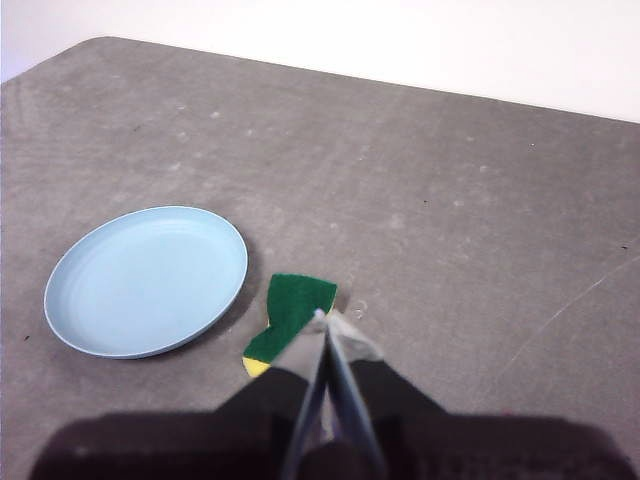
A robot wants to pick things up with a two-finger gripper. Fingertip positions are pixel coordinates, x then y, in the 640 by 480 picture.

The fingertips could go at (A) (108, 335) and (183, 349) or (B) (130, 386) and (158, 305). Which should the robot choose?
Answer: B

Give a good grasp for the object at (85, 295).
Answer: [[110, 377], [138, 310]]

